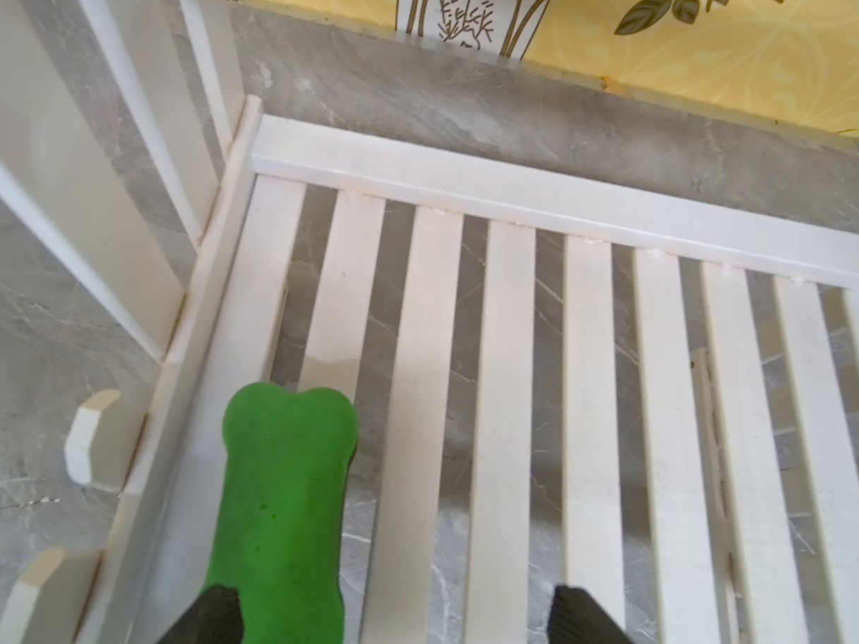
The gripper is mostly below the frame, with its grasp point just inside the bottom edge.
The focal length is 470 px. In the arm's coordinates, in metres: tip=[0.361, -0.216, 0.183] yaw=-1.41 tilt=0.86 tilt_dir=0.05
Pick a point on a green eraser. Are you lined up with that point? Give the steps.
Green eraser: pixel (287, 434)
Going straight down, the gripper lands at: (365, 593)
Offset right in the image ≈ -0.025 m
Offset up in the image ≈ 0.041 m
Image right, in the arm's axes = (cos(yaw), sin(yaw)) = (cos(-1.41), sin(-1.41)) = (0.160, -0.987)
Image up, in the arm's axes = (-sin(yaw), cos(yaw)) = (0.987, 0.160)
Move = offset right · image right + offset up · image up = -0.025 · (0.160, -0.987) + 0.041 · (0.987, 0.160) = (0.036, 0.031) m
Target = tip + move = (0.361, -0.216) + (0.036, 0.031) = (0.397, -0.185) m
Distance to move = √(0.036² + 0.031²) = 0.048 m
Lined up (within 0.02 m)? 0.048 ≥ 0.02, so no
